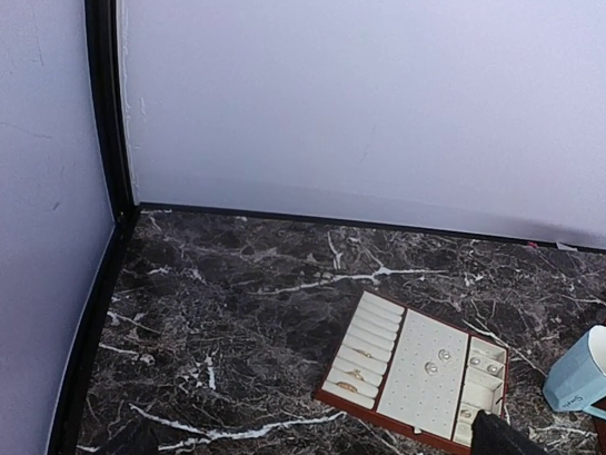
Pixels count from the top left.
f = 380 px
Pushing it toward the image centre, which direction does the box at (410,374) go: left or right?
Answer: left
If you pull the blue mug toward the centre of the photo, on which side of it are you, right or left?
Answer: left
